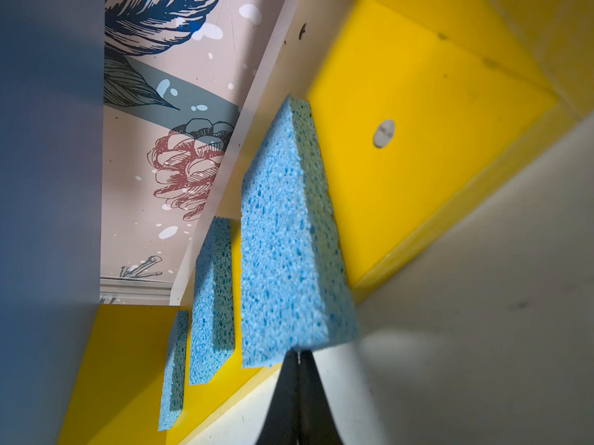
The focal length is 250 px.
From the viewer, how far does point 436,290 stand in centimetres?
7.7

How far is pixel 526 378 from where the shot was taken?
5.6 cm

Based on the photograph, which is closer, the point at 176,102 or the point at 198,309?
the point at 198,309

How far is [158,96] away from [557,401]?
461mm

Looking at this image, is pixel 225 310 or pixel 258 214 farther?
pixel 225 310

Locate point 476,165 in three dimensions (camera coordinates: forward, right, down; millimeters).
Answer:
(62, 45, -13)

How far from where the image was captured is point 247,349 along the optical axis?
126mm

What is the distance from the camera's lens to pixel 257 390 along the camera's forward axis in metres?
0.167

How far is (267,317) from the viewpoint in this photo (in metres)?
0.113

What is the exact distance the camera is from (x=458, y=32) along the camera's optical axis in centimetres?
7.0

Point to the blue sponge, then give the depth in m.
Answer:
(291, 251), 0.104 m

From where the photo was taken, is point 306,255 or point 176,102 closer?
point 306,255

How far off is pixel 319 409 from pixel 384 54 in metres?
0.115

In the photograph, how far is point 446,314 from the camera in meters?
0.073

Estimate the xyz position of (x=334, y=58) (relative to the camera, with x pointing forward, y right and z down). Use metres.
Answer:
(0.129, 0.019, -0.080)

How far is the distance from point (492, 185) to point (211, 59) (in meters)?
0.379

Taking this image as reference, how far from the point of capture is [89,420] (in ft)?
1.071

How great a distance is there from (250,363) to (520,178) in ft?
0.402
